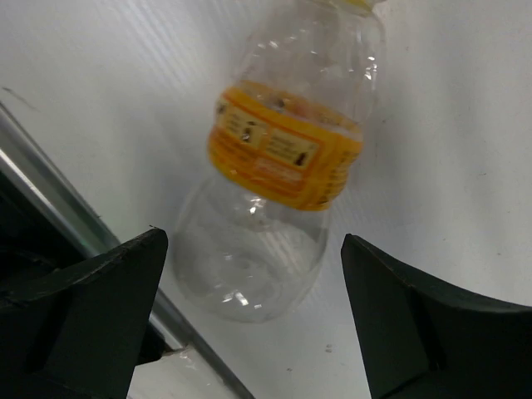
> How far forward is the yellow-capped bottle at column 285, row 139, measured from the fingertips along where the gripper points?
0.5cm
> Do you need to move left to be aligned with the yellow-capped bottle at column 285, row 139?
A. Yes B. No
B. No
